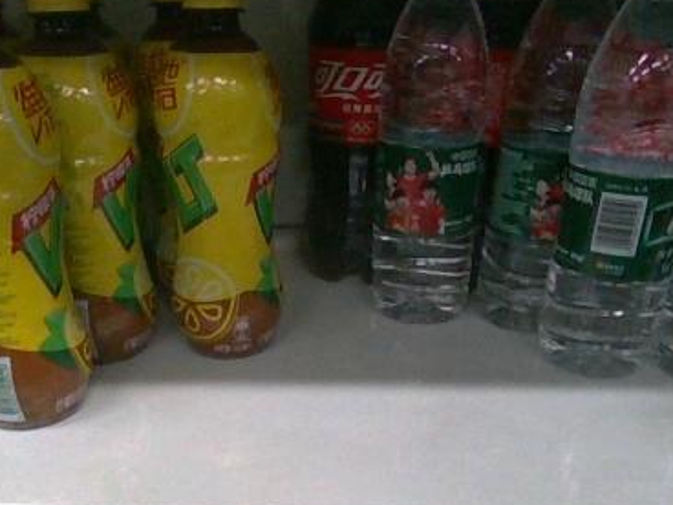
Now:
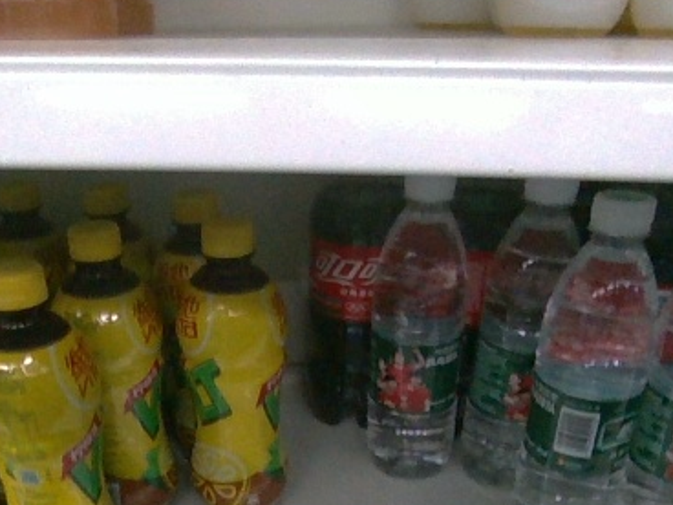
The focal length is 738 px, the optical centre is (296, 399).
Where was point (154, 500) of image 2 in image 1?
[128, 328]
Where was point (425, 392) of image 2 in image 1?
[439, 209]
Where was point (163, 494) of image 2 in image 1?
[139, 323]
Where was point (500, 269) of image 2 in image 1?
[526, 56]
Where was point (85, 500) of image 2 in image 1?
[41, 287]
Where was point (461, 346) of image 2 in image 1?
[480, 162]
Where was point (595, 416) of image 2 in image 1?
[642, 200]
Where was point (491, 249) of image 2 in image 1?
[513, 46]
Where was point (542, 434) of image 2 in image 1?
[577, 236]
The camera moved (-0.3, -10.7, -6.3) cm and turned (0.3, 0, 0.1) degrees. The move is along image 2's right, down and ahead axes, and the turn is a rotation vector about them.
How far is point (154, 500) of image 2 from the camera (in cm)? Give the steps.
Match in image 1: (128, 328)
Lens distortion: small
Without the rotation = (128, 328) rotated by (-0.3, 0, -0.1) degrees = (128, 332)
Shift in y = 332 − 500 = -168 px
Pixels from centre = 332 − 399 = -67 px
Depth = (focal length × move down − pixels from centre × move ahead) ÷ shift = (738 × (-10.7) − (-67) × (-6.3)) ÷ (-168) = (-7896.6 − 422.1) ÷ (-168) = -8318.7 ÷ (-168) = 49.5 cm
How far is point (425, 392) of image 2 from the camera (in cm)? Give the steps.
Match in image 1: (439, 209)
Lens distortion: small
Without the rotation = (439, 209) rotated by (-0.3, 0, -0.1) degrees = (438, 213)
Shift in y = 213 − 392 = -179 px
Pixels from centre = 213 − 399 = -186 px
Depth = (focal length × move down − pixels from centre × move ahead) ÷ shift = (738 × (-10.7) − (-186) × (-6.3)) ÷ (-179) = (-7896.6 − 1171.8) ÷ (-179) = -9068.4 ÷ (-179) = 50.7 cm
